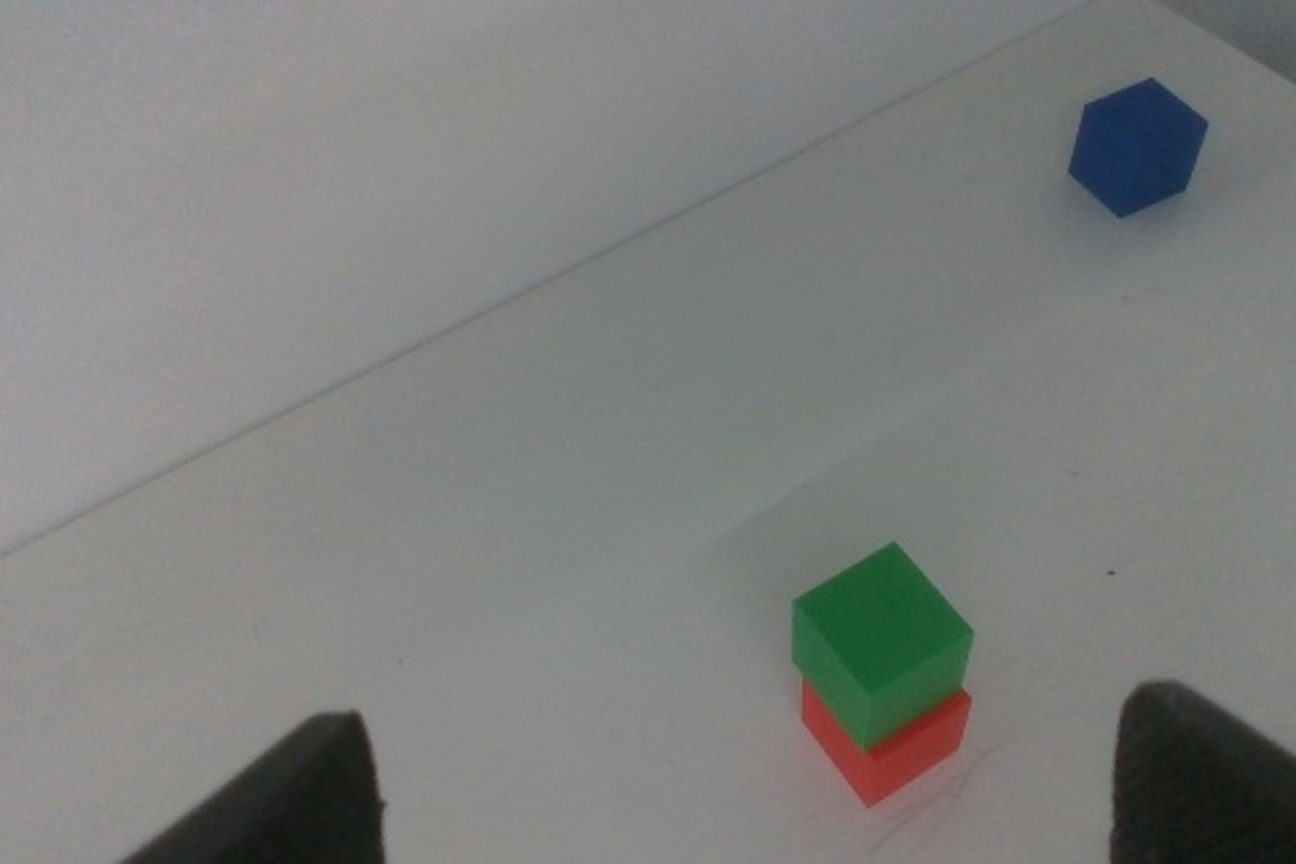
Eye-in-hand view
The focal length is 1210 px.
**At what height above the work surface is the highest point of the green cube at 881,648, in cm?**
~11.6 centimeters

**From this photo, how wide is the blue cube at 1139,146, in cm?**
~7.8 centimeters

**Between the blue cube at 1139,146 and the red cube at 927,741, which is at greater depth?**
the blue cube

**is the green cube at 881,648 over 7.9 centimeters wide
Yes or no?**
no

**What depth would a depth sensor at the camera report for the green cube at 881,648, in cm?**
~44.8 centimeters

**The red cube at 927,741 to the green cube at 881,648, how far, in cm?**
~6.9 centimeters

